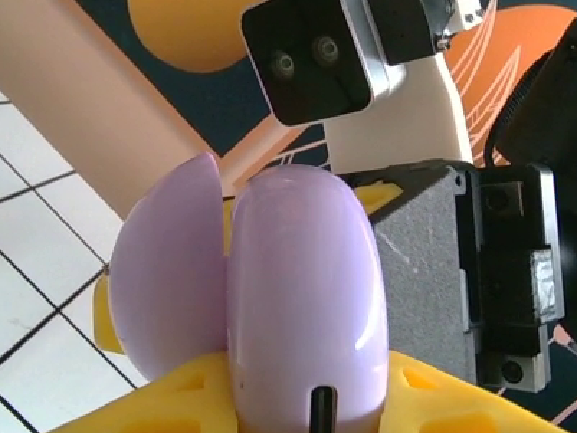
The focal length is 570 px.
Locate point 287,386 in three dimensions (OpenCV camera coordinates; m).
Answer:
(0.000, 0.020, 0.070)

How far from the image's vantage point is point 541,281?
0.491 feet

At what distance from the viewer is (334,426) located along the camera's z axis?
0.235 feet

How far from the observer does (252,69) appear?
0.654 m

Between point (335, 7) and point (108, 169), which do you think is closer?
point (335, 7)

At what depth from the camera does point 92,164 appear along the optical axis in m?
0.687

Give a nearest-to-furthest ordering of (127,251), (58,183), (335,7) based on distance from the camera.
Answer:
1. (127,251)
2. (335,7)
3. (58,183)

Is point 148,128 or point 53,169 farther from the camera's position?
point 148,128

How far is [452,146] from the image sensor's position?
0.182 m

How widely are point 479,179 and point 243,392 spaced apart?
0.109 metres

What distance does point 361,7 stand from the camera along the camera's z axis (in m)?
0.166

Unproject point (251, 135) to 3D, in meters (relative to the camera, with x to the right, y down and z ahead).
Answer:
(-0.044, -0.096, 0.672)

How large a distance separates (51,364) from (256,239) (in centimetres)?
37.6

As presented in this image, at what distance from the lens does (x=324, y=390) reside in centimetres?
7.1

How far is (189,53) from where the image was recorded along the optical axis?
2.147ft

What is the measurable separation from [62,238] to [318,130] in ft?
1.006

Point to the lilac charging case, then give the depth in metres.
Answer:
(300, 305), 0.071 metres
